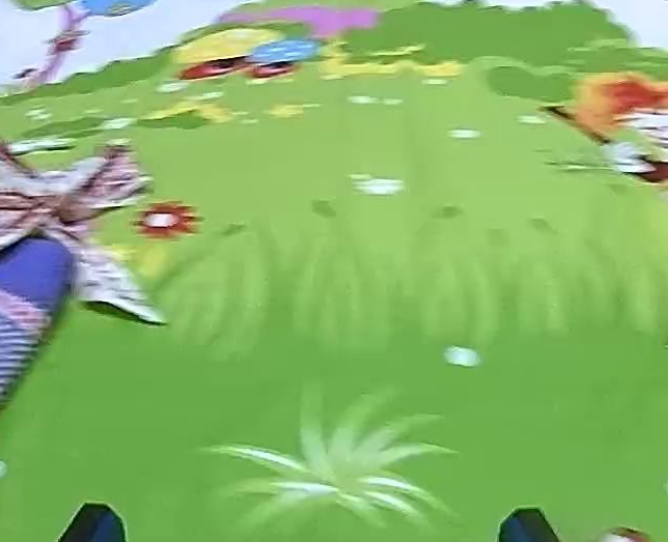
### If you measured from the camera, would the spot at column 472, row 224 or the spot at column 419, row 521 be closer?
the spot at column 419, row 521

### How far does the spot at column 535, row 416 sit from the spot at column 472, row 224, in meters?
around 0.119 m

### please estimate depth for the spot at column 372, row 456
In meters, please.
around 0.258 m

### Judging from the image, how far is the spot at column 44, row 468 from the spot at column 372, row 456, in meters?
around 0.150 m

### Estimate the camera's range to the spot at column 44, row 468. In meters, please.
around 0.262 m

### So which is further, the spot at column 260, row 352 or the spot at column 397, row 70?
the spot at column 397, row 70

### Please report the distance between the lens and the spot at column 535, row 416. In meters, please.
around 0.264 m

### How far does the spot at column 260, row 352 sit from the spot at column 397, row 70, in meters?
around 0.260 m

